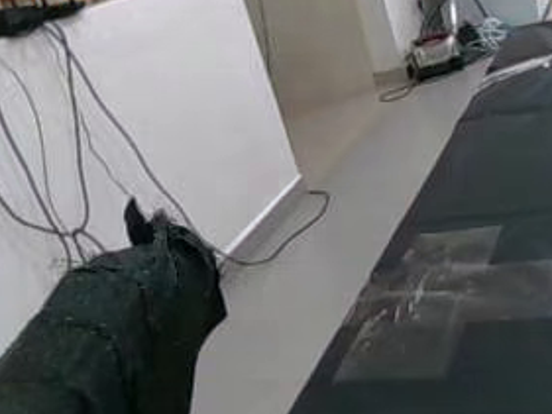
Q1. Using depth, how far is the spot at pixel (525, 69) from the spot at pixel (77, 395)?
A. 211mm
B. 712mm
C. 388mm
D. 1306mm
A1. B

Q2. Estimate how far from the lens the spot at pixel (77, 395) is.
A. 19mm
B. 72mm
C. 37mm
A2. B

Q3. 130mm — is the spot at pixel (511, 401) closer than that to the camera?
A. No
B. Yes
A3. A

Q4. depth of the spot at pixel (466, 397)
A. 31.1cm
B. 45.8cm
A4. A

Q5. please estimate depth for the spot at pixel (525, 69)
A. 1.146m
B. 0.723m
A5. B

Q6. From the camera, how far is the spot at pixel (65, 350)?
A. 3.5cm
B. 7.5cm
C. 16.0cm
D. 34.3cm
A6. B

